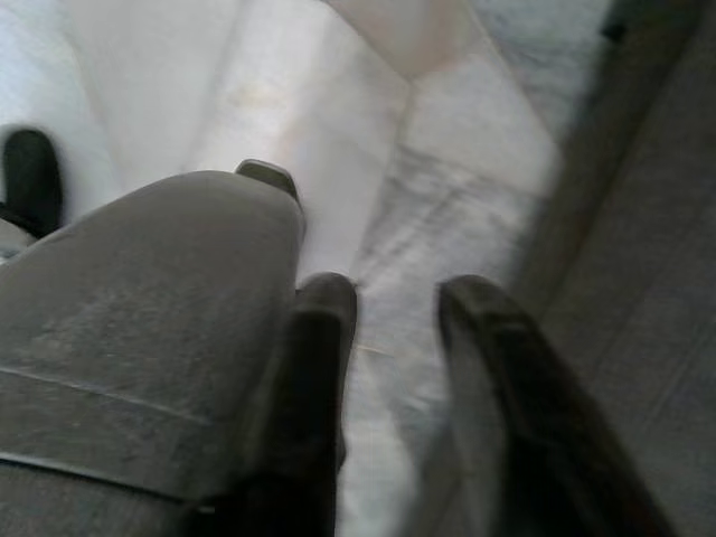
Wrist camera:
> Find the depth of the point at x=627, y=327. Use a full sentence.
From the viewpoint of this photo, the point at x=627, y=327 is 0.335 m away.
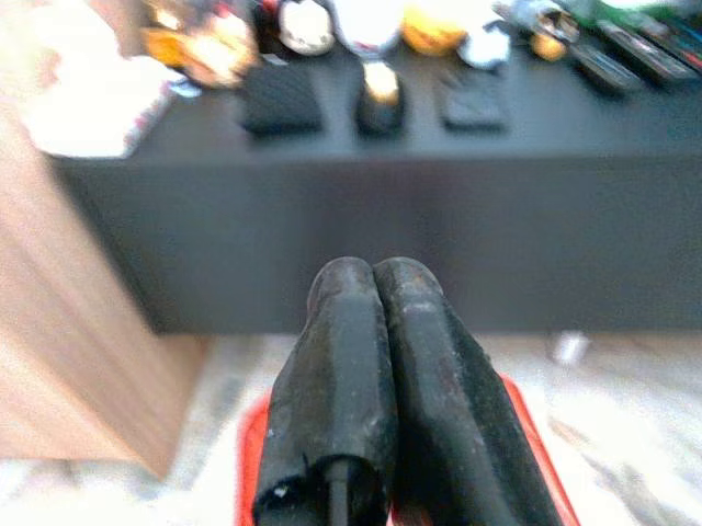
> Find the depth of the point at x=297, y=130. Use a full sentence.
From the viewpoint of this photo, the point at x=297, y=130 is 0.519 m away.
